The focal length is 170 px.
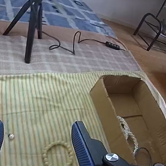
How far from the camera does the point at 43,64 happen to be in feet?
1.456

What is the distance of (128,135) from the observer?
390mm

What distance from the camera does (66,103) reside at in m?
0.390

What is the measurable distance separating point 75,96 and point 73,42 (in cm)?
25.2

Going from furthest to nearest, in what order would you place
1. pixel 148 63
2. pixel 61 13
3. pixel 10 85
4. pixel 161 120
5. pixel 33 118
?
pixel 148 63 > pixel 61 13 > pixel 161 120 > pixel 10 85 > pixel 33 118

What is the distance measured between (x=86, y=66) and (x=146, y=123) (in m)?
0.250

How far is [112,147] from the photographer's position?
0.345m

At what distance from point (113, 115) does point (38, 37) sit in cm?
34.6

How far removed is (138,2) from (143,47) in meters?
0.625

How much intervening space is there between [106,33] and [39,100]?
23.65 inches

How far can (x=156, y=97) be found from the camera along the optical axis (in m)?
0.581

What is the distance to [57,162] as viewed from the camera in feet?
0.929

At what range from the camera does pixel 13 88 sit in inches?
13.65

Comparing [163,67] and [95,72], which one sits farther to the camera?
[163,67]

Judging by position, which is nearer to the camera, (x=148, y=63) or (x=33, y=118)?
(x=33, y=118)

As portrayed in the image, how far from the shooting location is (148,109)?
46.3 centimetres

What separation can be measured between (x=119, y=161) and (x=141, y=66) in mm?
1555

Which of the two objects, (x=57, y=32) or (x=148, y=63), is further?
(x=148, y=63)

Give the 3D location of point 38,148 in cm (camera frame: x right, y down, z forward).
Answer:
(-7.5, 11.9, 28.3)

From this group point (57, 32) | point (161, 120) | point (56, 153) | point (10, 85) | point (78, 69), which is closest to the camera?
point (56, 153)

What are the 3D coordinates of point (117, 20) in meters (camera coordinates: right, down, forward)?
(0.494, -0.802, 2.117)

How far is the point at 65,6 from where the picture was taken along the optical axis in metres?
0.905

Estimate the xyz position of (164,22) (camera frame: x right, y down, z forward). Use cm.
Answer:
(115.5, -78.0, 202.1)
